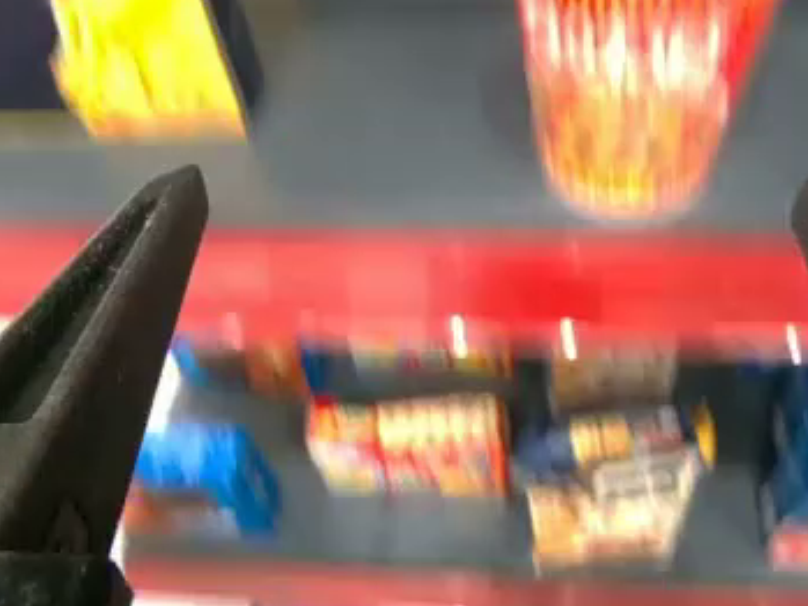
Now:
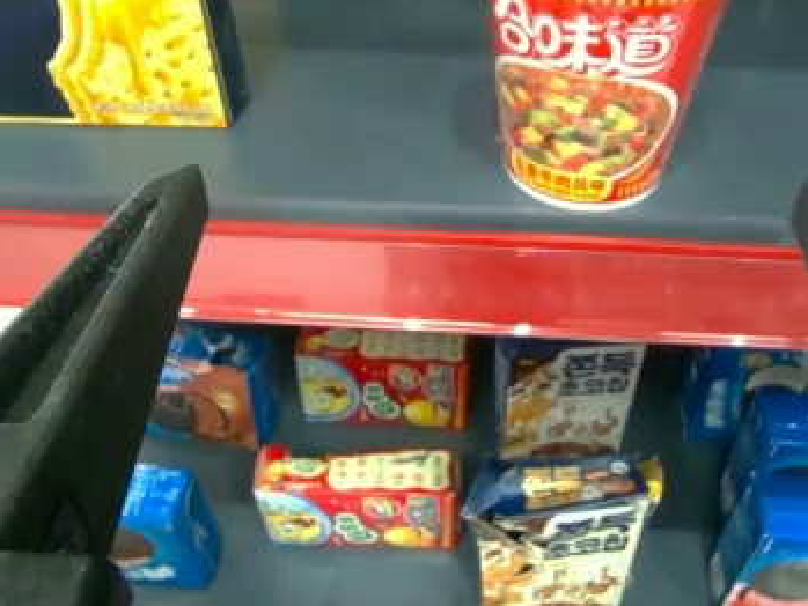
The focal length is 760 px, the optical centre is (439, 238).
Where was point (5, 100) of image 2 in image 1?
[15, 111]
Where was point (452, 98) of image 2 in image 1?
[480, 72]
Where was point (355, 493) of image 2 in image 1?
[405, 442]
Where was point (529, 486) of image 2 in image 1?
[576, 445]
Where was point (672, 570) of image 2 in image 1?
[721, 500]
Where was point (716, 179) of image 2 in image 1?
[769, 158]
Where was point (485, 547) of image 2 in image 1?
[534, 497]
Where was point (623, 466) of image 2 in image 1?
[673, 420]
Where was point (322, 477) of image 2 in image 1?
[373, 428]
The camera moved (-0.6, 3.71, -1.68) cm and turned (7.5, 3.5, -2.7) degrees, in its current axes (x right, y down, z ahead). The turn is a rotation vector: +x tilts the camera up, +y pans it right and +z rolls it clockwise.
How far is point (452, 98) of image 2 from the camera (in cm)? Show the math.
Match in image 1: (480, 72)
Lens distortion: small
Corrected for the turn = (480, 72) rotated by (-7.5, -3.5, 2.7) degrees = (438, 175)
Parallax in y = 175 − 98 = 77 px
Pixels from centre = 175 − 238 = -63 px
Depth = (focal length × move down − pixels from centre × move ahead) / parallax = (760 × 3.71 − (-63) × (-1.68)) / 77 = (2819.6 − 105.84) / 77 = 2713.76 / 77 = 35.2 cm
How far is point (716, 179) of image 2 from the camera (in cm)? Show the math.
Match in image 1: (769, 158)
Lens distortion: small
Corrected for the turn = (769, 158) rotated by (-7.5, -3.5, 2.7) degrees = (715, 273)
Parallax in y = 273 − 179 = 94 px
Pixels from centre = 273 − 238 = 35 px
Depth = (focal length × move down − pixels from centre × move ahead) / parallax = (760 × 3.71 − 35 × (-1.68)) / 94 = (2819.6 − (-58.8)) / 94 = 2878.4 / 94 = 30.6 cm
